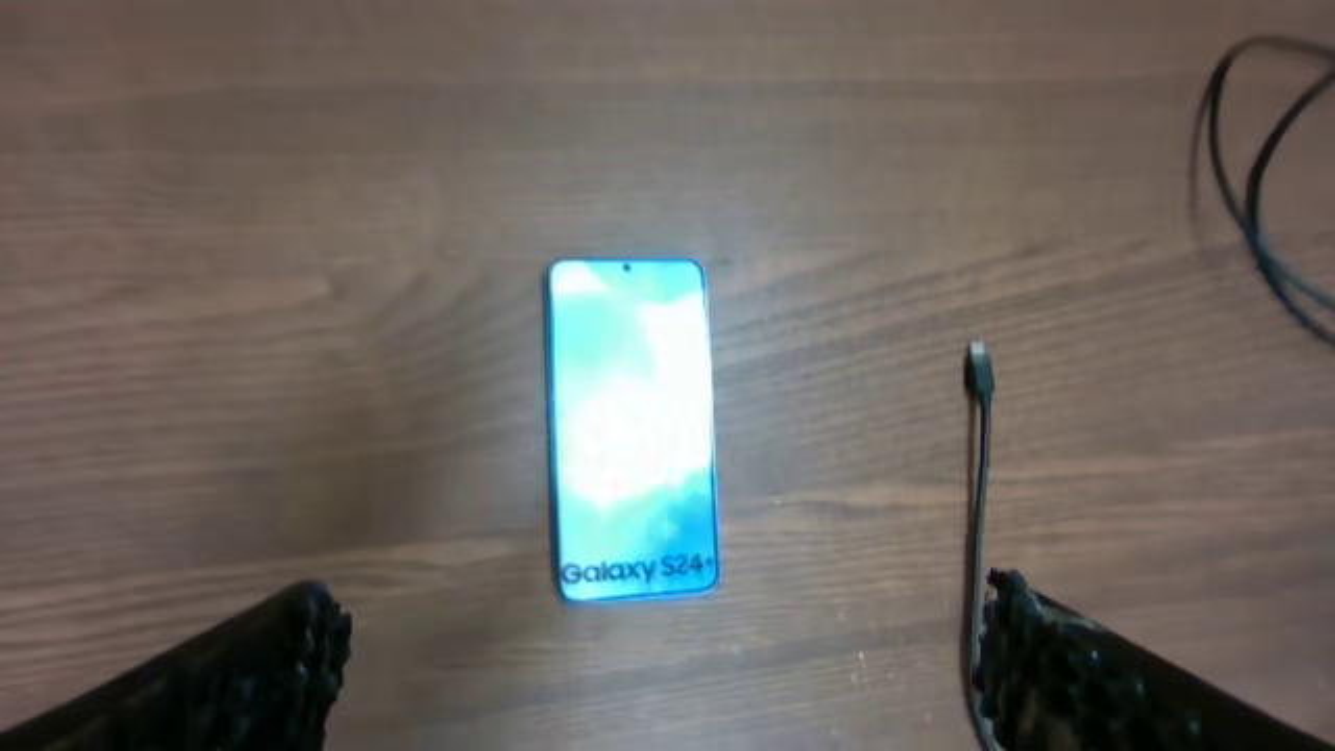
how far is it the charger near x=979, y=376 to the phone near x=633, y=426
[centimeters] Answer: 18.5 centimeters
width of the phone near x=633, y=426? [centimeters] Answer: 7.7 centimeters
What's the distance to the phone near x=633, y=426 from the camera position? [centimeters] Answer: 31.6 centimeters
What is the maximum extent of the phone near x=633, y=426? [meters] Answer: 0.158 meters
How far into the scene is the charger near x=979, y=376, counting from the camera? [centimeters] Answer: 35.4 centimeters
